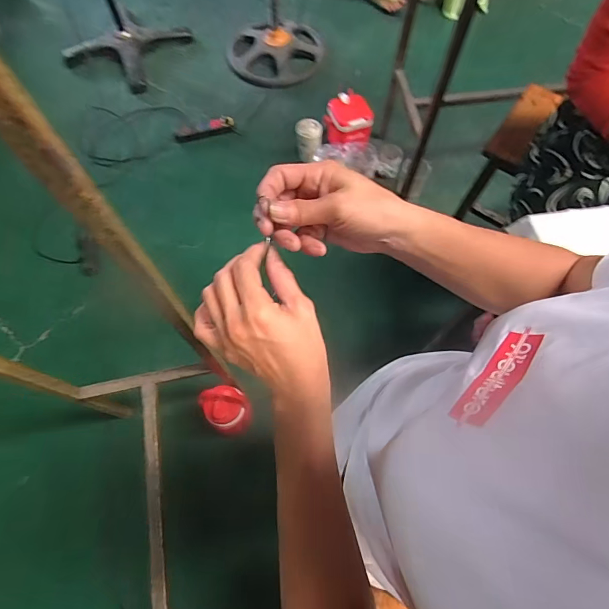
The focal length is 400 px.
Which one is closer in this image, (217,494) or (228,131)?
(217,494)

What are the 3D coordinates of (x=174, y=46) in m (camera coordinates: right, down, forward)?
(-0.668, -1.320, 2.051)

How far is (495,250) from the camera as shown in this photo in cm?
37.3

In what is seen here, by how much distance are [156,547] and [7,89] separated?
3.036 feet

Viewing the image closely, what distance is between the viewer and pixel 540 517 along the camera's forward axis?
170 mm

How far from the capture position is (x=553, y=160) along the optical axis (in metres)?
0.860

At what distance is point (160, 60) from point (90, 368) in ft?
5.121

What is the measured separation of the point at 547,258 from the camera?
38.5 centimetres

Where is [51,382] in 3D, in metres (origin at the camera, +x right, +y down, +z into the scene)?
(-0.562, 0.174, 0.893)

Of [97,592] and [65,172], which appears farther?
[97,592]

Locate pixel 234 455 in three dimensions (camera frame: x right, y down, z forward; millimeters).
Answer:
(-218, 470, 1246)

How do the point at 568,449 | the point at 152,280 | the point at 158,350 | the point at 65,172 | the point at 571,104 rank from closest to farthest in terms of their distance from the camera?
the point at 568,449 < the point at 65,172 < the point at 152,280 < the point at 571,104 < the point at 158,350

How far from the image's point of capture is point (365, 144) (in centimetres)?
167.3

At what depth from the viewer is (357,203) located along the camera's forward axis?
310 mm

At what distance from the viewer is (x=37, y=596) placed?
1100 millimetres

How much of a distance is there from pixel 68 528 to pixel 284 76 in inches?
79.76

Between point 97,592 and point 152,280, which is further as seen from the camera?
point 97,592

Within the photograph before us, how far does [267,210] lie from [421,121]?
141.9cm

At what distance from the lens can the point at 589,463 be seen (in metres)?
0.173

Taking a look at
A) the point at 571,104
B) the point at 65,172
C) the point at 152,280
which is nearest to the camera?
the point at 65,172

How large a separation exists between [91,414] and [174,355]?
477 mm

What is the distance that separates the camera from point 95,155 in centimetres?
172.0

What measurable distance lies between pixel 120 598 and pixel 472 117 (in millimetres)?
2160
